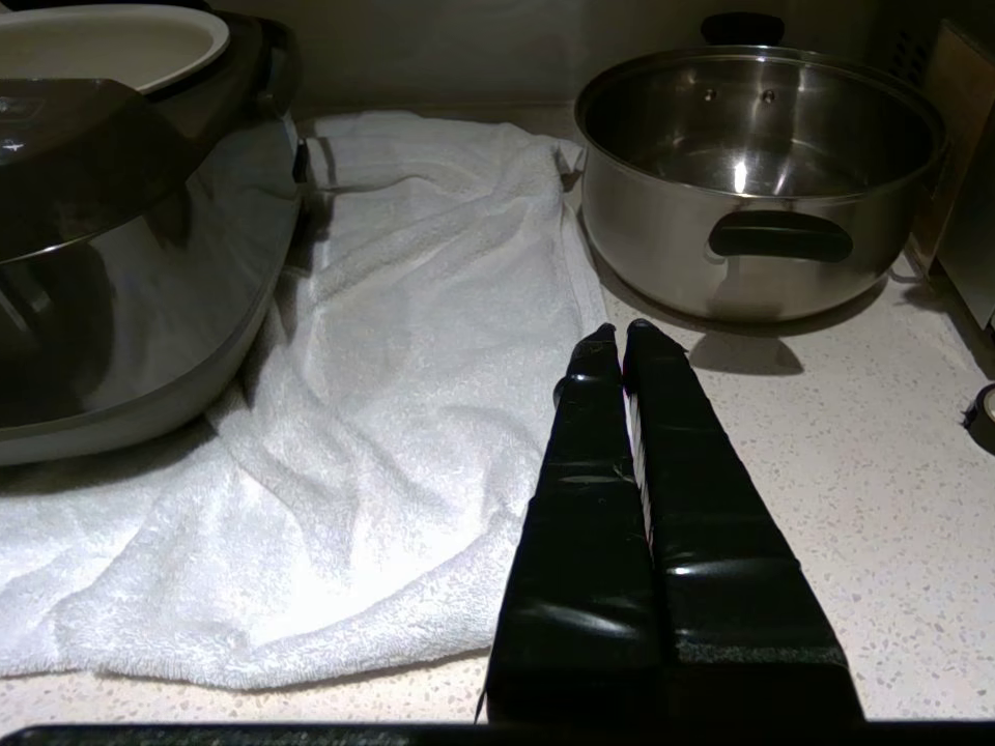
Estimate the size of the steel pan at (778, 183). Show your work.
True span ≈ 21.8 cm
Endpoints: (582, 178), (922, 188)
Span in the image = √((922 − 582)² + (188 − 178)²) = 340 px
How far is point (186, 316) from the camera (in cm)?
33.1
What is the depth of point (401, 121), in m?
0.647
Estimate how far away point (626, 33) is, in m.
0.627
